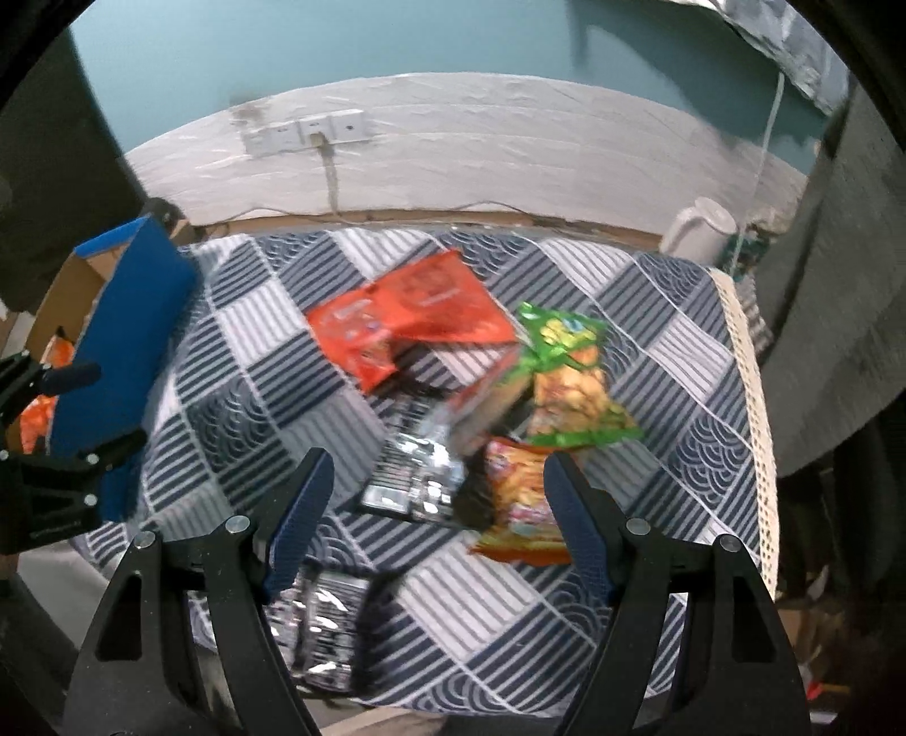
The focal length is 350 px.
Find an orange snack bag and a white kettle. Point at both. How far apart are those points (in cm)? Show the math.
Orange snack bag: pixel (432, 300), depth ≈ 28.8 cm
White kettle: pixel (700, 231), depth ≈ 57.1 cm
Difference in the image plane ≈ 63.5 cm
Depth difference = 57.1 − 28.8 = 28.3 cm
Total distance = √(difference in the image plane² + depth difference²) = √(63.5² + 28.3²) = 69.5 cm
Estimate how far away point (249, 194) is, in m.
0.829
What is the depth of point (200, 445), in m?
0.249
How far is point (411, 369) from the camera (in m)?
0.293
